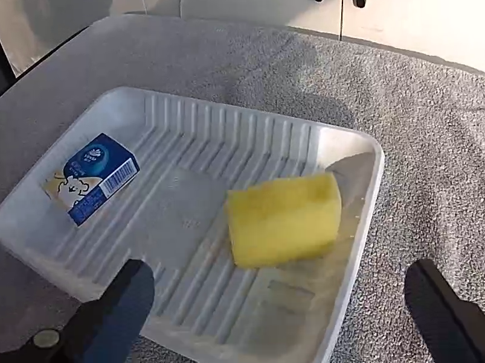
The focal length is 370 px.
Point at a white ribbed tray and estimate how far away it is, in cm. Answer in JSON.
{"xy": [180, 325], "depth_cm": 21.3}
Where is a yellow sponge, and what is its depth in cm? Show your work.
Position in the image: (284, 218)
Endpoints: (228, 230), (341, 212)
Size in pixels = sqrt((341 - 228)^2 + (230 - 212)^2) = 114 px
Real size ≈ 6.4 cm
Depth = focal length * real size / size in pixels = 370 * 6.4 / 114 = 20.8 cm
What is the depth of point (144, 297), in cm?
9.8
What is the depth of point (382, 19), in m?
0.49
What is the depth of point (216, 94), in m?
0.38
